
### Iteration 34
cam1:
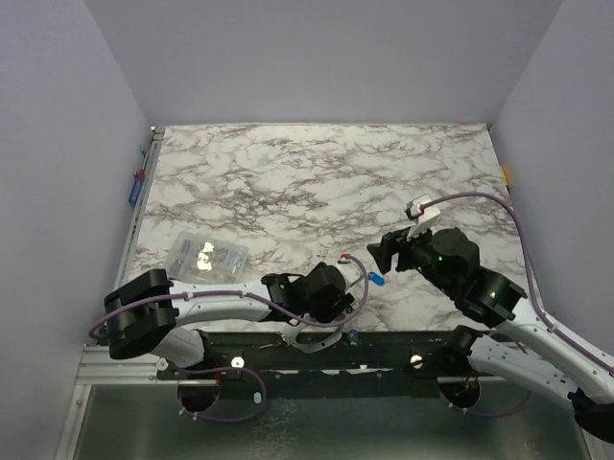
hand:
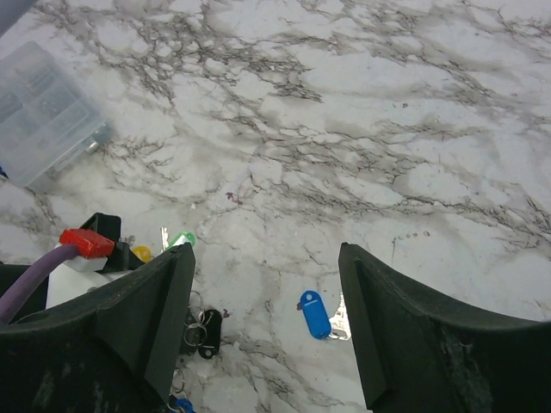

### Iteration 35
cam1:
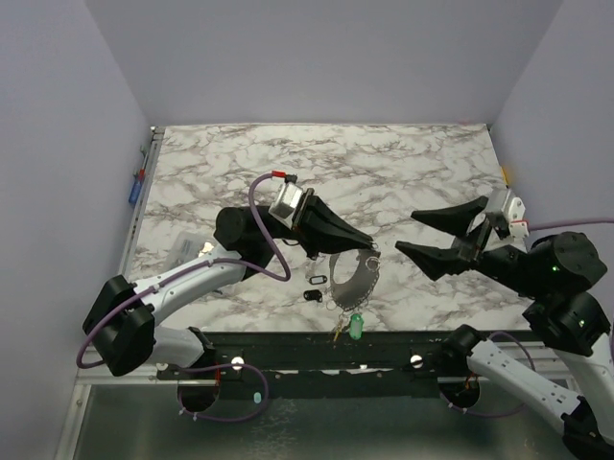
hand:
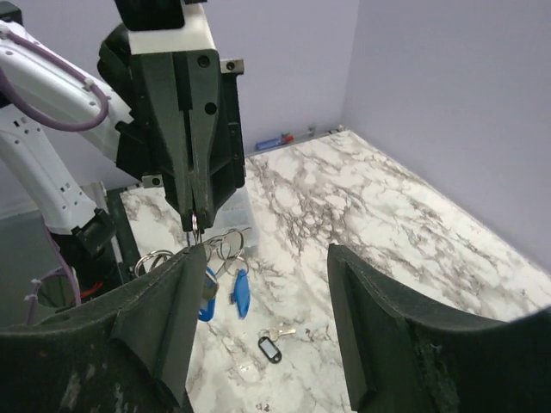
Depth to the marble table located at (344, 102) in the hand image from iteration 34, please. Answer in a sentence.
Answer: The marble table located at (344, 102) in the hand image from iteration 34 sits about 43.3 centimeters away.
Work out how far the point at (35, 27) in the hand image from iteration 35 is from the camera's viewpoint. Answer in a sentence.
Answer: The camera is 60.0 centimeters from the point at (35, 27) in the hand image from iteration 35.
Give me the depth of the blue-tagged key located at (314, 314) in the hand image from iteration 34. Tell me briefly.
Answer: Around 34.3 centimeters.
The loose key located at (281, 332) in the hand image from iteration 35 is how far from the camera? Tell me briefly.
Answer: About 56.5 centimeters.
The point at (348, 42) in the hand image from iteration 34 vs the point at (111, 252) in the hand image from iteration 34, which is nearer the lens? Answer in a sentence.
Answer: That would be the point at (111, 252) in the hand image from iteration 34.
